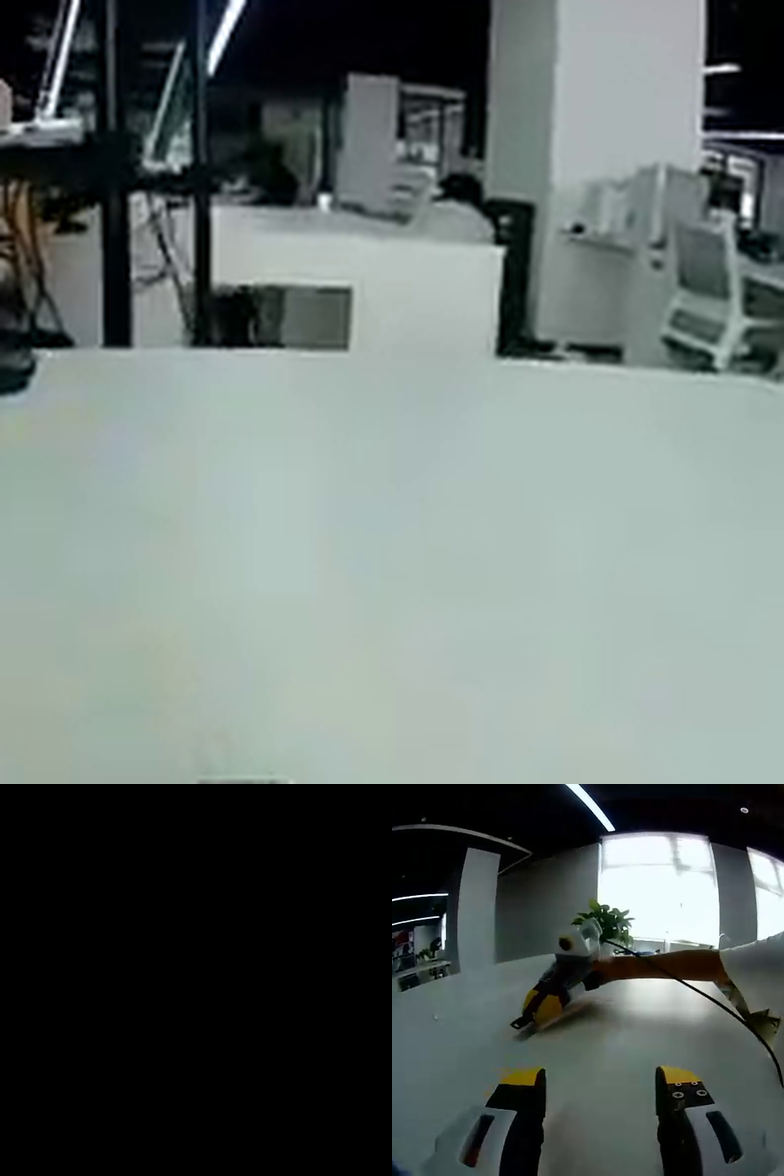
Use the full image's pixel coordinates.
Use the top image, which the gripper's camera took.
depth from camera for the white pillar at x=588, y=80
A: 15.0 feet B: 8.9 feet

A

Camera distance of the white table at x=651, y=654?
A: 0.4 feet B: 0.8 feet

B

How far does the camera sit from the point at x=686, y=57?
A: 9.0 feet B: 15.2 feet

B

Which one is farther, camera-wise: the point at x=180, y=667 or the point at x=624, y=18?
A: the point at x=180, y=667 B: the point at x=624, y=18

B

How far is the point at x=334, y=334 from me, looking through this camera?
A: 4.1 feet B: 6.8 feet

B

